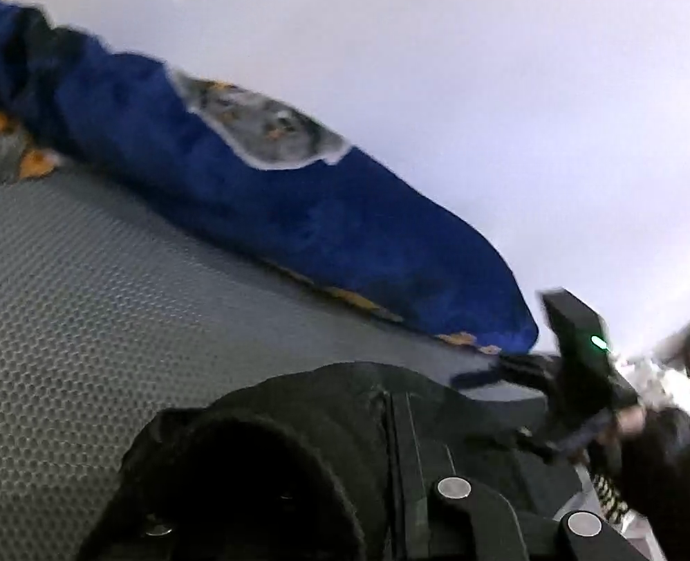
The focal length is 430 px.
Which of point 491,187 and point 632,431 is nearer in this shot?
point 632,431

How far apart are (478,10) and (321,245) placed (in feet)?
0.85

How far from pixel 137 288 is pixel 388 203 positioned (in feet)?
0.70

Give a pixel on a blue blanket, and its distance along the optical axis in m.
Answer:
(243,171), 0.272 m

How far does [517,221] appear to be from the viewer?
0.57 meters

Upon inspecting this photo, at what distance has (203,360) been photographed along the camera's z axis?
0.26 meters

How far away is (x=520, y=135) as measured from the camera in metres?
0.45

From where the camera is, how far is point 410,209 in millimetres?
382

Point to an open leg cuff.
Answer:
[243, 489]

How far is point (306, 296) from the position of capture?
1.259ft

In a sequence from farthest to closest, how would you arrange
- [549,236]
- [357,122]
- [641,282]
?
[641,282]
[549,236]
[357,122]

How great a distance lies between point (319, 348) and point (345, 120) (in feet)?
0.71

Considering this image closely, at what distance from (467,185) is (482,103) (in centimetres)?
11.4

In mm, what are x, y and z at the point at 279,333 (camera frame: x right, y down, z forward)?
(-51, 41, 329)

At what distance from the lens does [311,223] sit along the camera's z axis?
0.32m

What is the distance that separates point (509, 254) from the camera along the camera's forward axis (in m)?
0.62

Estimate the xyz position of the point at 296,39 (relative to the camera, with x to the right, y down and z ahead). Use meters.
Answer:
(-0.043, -0.204, 0.319)

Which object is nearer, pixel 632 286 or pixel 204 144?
pixel 204 144

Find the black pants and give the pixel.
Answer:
[291, 447]

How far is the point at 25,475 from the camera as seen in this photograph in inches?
5.40
